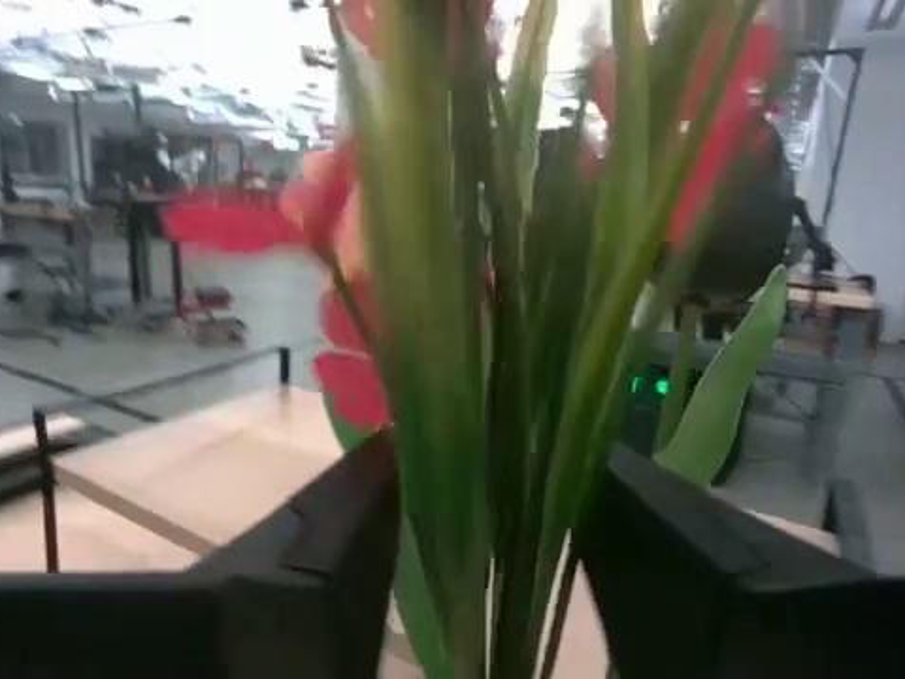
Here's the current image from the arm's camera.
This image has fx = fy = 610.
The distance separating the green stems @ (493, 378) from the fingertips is 3.0 cm.
